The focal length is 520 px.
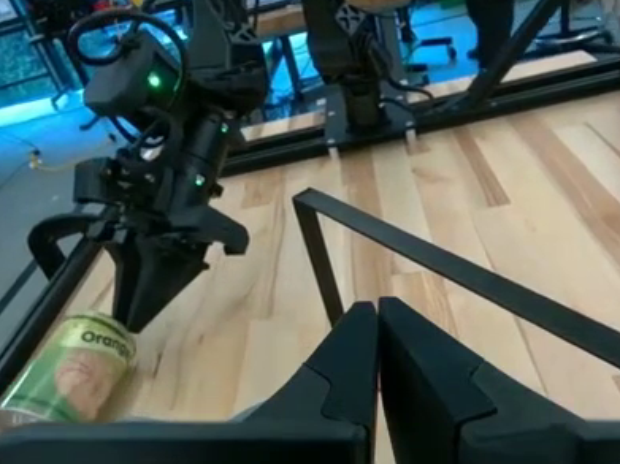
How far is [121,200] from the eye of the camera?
1.360ft

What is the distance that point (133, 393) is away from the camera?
1.409ft

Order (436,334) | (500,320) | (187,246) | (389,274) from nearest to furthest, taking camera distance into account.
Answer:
(436,334) < (500,320) < (187,246) < (389,274)

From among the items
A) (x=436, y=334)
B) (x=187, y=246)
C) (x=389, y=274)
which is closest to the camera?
(x=436, y=334)

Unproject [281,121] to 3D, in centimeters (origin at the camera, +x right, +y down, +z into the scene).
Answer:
(-4.8, -18.8, 87.2)

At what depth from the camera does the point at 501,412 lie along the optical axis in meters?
0.059

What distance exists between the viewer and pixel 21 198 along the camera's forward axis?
347.5 cm

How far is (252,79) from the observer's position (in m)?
0.481

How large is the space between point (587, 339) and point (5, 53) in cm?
551.4

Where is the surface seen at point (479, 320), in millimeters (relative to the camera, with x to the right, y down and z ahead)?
(133, 69, 398)

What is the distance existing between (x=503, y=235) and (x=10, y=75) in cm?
533.2

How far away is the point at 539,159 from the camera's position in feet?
1.888

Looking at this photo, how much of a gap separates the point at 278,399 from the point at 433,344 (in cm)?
2.8

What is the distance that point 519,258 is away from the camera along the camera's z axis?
1.462 feet

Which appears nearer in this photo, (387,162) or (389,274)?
(389,274)

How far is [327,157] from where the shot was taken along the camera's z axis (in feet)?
2.380

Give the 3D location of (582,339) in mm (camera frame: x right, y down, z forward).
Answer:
(74, 29, 137)

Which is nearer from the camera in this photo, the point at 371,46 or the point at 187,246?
the point at 187,246

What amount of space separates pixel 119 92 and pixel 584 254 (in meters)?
0.405

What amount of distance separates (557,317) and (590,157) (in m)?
0.481

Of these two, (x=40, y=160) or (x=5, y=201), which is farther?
(x=40, y=160)

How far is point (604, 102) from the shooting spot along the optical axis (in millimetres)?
650

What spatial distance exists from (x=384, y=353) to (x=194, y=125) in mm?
408
